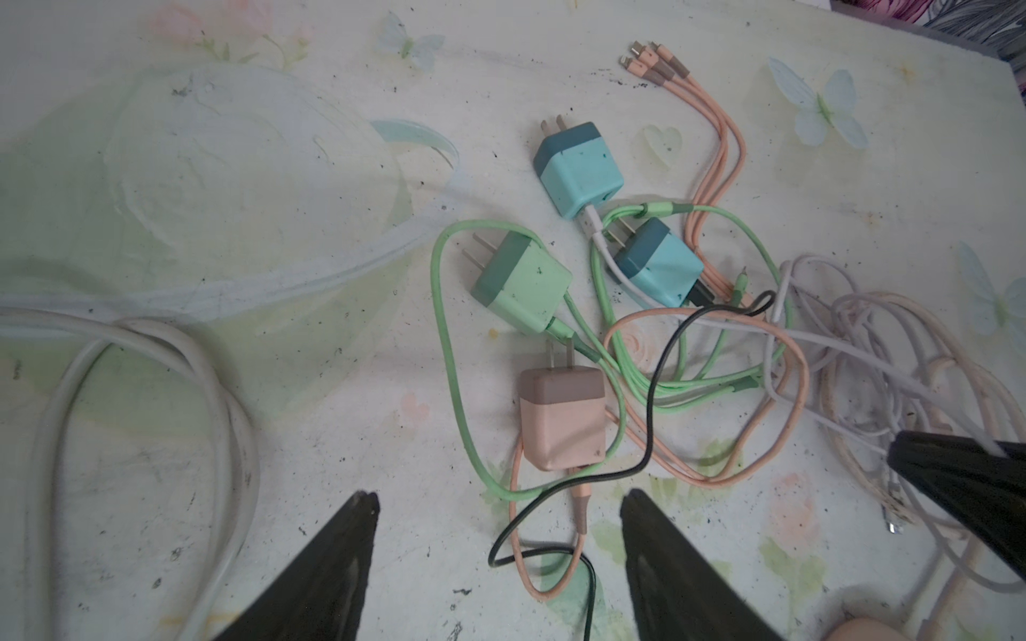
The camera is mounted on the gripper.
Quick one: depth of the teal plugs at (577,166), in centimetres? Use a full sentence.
The teal plugs at (577,166) sits 22.2 centimetres from the camera.
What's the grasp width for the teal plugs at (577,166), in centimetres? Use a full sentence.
Width-wise, the teal plugs at (577,166) comes in at 4.5 centimetres.
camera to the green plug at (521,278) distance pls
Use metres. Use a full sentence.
Relative to the camera, the green plug at (521,278) sits at a depth of 0.196 metres.
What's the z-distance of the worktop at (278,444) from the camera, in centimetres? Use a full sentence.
In camera coordinates, the worktop at (278,444) has a depth of 17.7 centimetres.
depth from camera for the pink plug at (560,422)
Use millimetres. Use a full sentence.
Seen from the camera, the pink plug at (560,422) lies at a depth of 181 millimetres.
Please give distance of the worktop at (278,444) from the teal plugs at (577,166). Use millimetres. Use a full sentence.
The straight-line distance between the worktop at (278,444) and the teal plugs at (577,166) is 218 millimetres.
